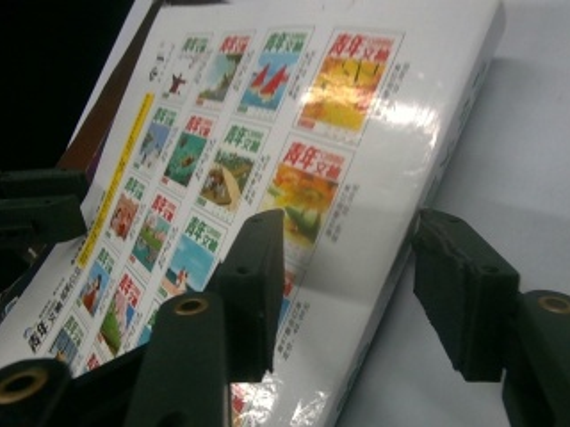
The camera's distance to the spot at pixel 528,390 comes out to 6 cm.
The estimated depth of the spot at pixel 521,312 from the camera is 6 cm.
The camera's distance to the spot at pixel 182,84 comes out to 19 cm.
The z-distance from the camera to the spot at pixel 236,41 is 17 cm.
Of the two, the spot at pixel 510,276 and the spot at pixel 407,378, the farther is the spot at pixel 407,378.
